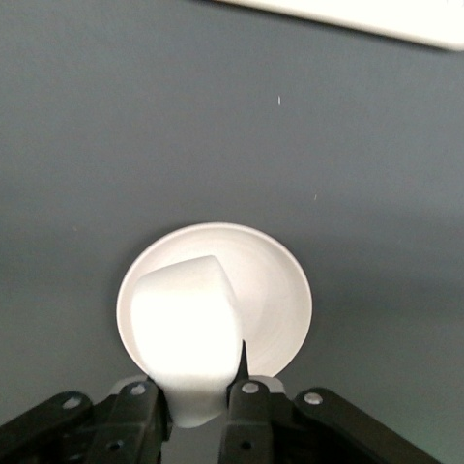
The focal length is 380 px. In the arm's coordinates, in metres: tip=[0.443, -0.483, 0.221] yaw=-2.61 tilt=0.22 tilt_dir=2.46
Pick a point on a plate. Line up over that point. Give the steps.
Plate: at (267, 277)
Going straight down, the gripper lands at: (200, 237)
Error right in the image ≈ 0.068 m
Error up in the image ≈ -0.050 m
Image right, in the arm's axes = (cos(yaw), sin(yaw)) = (cos(-2.61), sin(-2.61)) = (-0.862, -0.507)
Image up, in the arm's axes = (-sin(yaw), cos(yaw)) = (0.507, -0.862)
Move = error right × image right + error up × image up = 0.068 × (-0.862, -0.507) + (-0.050) × (0.507, -0.862) = (-0.084, 0.009) m
Target = tip + move = (0.443, -0.483) + (-0.084, 0.009) = (0.359, -0.474) m
Distance to move = √((-0.084)² + 0.009²) = 0.084 m
Already lined up (within 0.02 m)? 0.084 ≥ 0.02, so no
